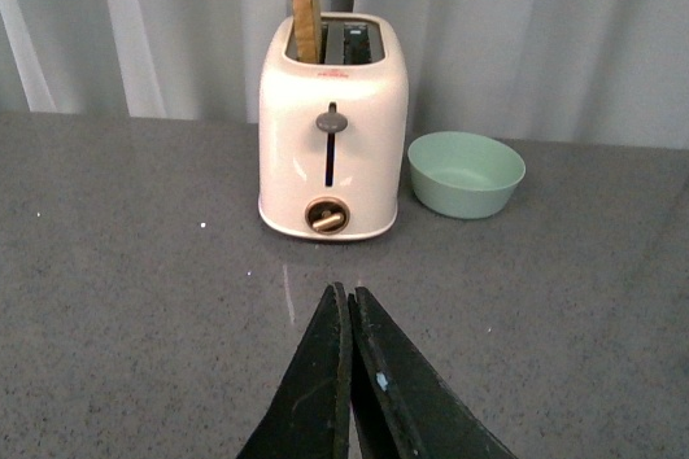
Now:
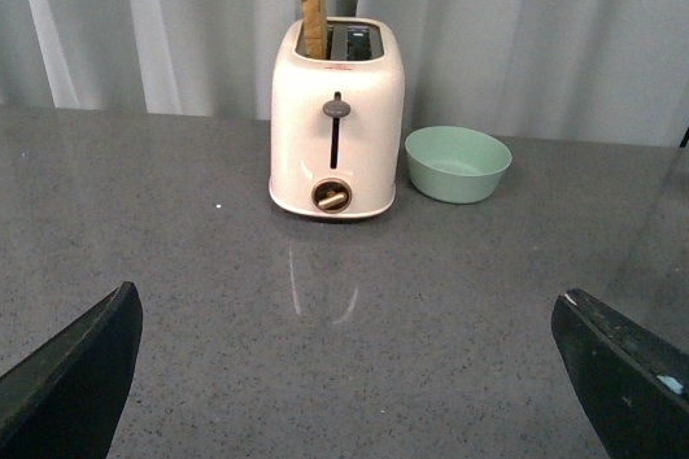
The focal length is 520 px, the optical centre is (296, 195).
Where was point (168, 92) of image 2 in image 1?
[150, 93]
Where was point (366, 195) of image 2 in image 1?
[365, 215]
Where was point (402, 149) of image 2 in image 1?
[405, 160]
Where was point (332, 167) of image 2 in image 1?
[328, 186]
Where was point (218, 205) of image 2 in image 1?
[203, 224]
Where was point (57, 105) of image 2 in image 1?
[32, 109]
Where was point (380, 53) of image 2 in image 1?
[380, 55]
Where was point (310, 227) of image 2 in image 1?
[304, 249]
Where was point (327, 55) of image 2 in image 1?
[321, 56]
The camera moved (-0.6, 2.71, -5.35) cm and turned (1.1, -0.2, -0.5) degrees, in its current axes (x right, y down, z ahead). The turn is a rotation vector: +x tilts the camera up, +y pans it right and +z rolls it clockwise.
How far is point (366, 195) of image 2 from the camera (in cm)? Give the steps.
Match in image 1: (365, 215)
Lens distortion: small
Corrected for the turn = (365, 215) rotated by (-1.1, 0.2, 0.5) degrees = (367, 226)
Parallax in y = 226 - 195 = 31 px
Pixels from centre = 226 - 195 = 31 px
Depth = (focal length · move down - pixels from centre · move ahead) / parallax = (520 · 2.71 - 31 · (-5.35)) / 31 = (1409.2 - (-165.85)) / 31 = 1575.05 / 31 = 50.8 cm
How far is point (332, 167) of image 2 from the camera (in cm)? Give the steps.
Match in image 1: (328, 186)
Lens distortion: small
Corrected for the turn = (328, 186) rotated by (-1.1, 0.2, 0.5) degrees = (330, 196)
Parallax in y = 196 - 167 = 29 px
Pixels from centre = 196 - 195 = 1 px
Depth = (focal length · move down - pixels from centre · move ahead) / parallax = (520 · 2.71 - 1 · (-5.35)) / 29 = (1409.2 - (-5.35)) / 29 = 1414.55 / 29 = 48.8 cm
